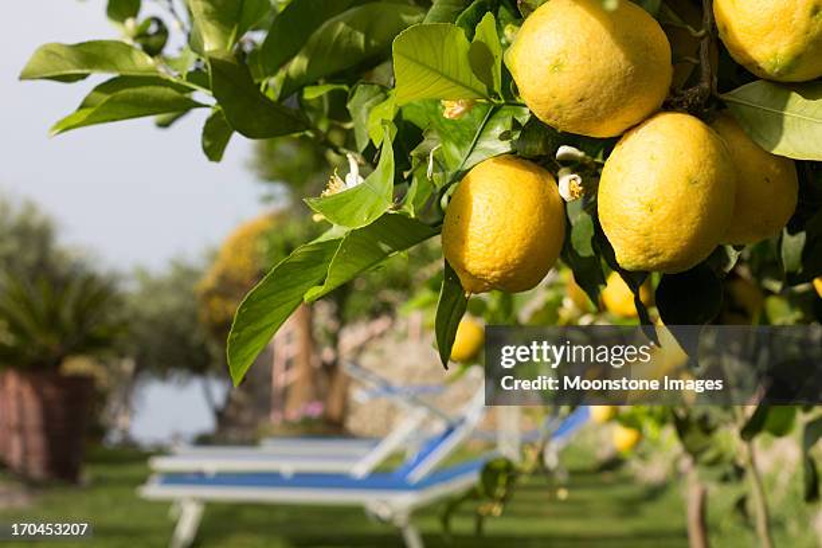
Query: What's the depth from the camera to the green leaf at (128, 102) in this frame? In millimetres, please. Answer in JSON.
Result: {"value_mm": 883}
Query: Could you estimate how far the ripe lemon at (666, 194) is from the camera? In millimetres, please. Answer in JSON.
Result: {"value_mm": 804}
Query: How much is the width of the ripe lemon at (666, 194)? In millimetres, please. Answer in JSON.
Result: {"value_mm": 72}
